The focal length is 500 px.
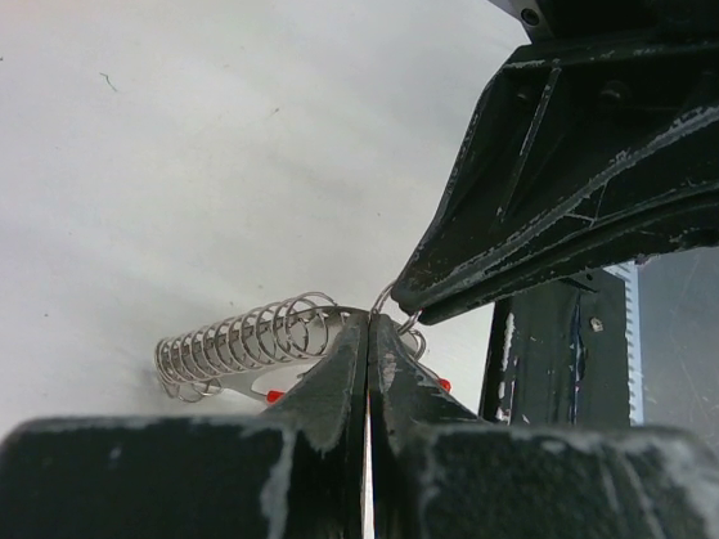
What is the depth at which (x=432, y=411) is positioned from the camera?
3.11 inches

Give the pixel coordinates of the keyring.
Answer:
(246, 340)

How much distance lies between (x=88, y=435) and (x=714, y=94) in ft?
0.40

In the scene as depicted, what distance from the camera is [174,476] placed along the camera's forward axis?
3.2 centimetres

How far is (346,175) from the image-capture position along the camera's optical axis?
37.0 cm

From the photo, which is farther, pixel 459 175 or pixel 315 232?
pixel 315 232

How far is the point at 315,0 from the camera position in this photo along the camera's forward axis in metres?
0.45

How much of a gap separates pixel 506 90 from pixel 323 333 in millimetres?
95

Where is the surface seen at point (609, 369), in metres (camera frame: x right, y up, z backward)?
(0.192, -0.077, -0.380)

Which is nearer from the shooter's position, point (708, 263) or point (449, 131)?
point (449, 131)

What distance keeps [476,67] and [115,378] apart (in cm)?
43.0

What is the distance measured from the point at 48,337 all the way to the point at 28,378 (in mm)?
21

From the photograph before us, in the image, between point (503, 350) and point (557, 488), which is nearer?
point (557, 488)

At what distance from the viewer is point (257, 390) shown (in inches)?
11.00

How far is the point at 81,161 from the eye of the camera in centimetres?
29.7

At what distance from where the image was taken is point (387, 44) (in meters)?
0.46

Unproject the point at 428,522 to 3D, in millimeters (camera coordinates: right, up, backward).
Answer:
(4, -16, -31)

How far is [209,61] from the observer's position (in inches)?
14.48
